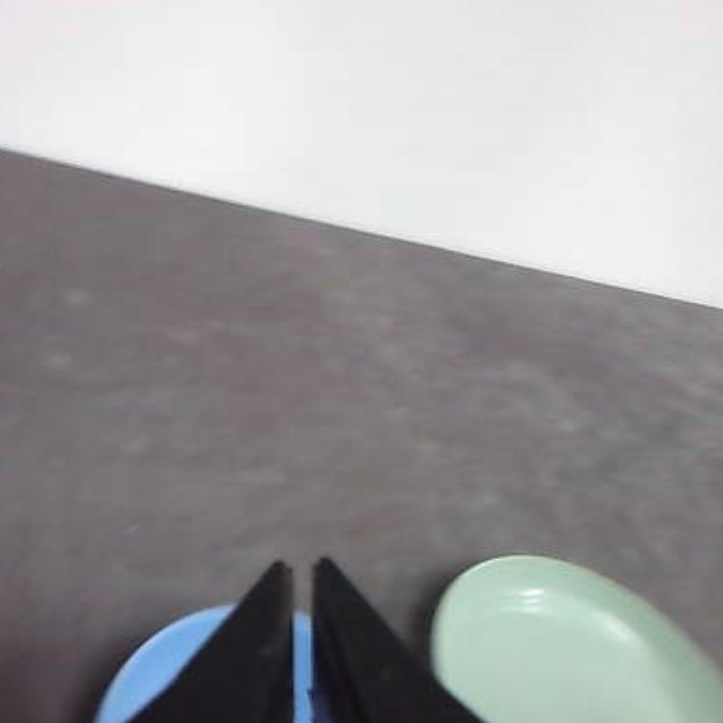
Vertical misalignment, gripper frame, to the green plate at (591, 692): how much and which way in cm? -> down: 26.0cm
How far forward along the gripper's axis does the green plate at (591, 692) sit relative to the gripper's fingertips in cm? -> 28.3cm
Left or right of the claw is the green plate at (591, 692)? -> right
